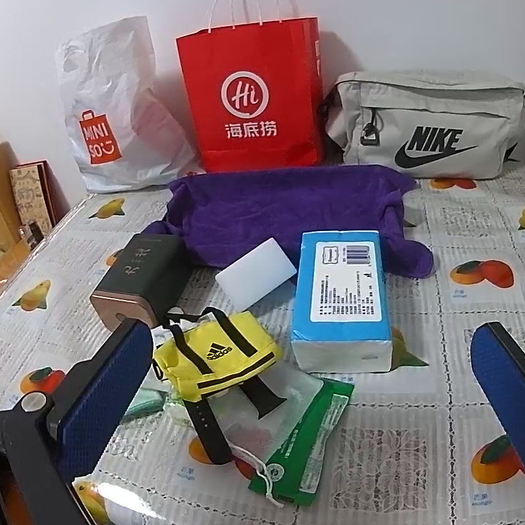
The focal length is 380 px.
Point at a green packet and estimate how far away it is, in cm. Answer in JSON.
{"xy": [296, 465], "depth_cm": 26.1}
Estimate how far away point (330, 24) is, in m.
0.66
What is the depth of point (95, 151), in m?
0.62
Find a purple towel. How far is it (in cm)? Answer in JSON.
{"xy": [220, 216], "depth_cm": 58.4}
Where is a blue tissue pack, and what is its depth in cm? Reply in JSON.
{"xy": [340, 324], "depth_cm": 32.4}
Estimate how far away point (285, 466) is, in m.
0.26
